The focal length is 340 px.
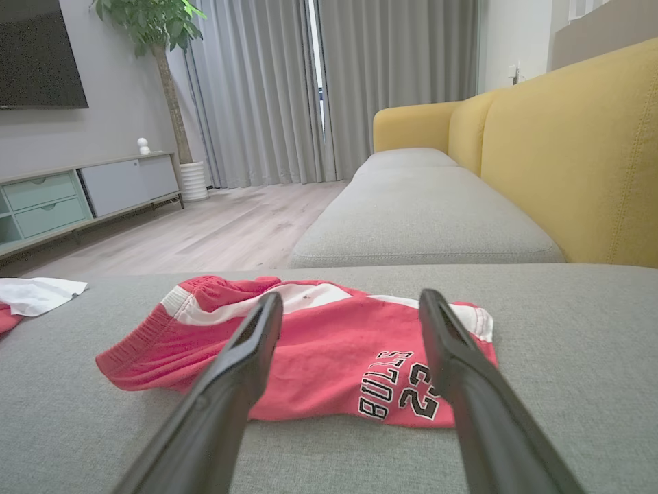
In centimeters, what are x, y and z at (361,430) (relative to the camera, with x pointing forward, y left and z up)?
(21.8, -2.2, -12.4)

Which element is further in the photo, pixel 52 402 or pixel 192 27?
pixel 192 27

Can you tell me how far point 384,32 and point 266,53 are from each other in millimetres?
1193

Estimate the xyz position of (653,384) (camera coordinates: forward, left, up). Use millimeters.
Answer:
(224, -241, -101)

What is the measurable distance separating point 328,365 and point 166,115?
3.855m

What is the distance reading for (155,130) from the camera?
3328 millimetres

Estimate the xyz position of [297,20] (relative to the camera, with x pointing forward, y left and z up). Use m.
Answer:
(3.456, 0.303, 2.209)

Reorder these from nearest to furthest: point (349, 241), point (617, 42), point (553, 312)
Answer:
1. point (553, 312)
2. point (349, 241)
3. point (617, 42)

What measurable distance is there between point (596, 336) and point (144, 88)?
3.796m

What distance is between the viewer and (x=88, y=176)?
2.219 meters

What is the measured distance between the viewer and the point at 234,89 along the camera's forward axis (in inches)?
149.39

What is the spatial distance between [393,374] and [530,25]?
224.3 centimetres

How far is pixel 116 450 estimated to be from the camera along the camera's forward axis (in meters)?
0.229

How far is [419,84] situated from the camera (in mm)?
3421

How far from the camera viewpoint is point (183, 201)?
3435mm

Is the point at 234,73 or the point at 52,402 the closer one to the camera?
the point at 52,402

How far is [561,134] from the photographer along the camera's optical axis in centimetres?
69.7

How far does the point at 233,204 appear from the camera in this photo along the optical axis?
312.3 cm

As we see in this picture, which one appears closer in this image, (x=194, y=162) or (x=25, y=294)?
(x=25, y=294)

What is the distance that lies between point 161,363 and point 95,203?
8.155 ft

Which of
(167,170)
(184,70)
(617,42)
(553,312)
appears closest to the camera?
(553,312)

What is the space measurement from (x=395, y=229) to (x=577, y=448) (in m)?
0.548

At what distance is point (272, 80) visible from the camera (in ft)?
12.078
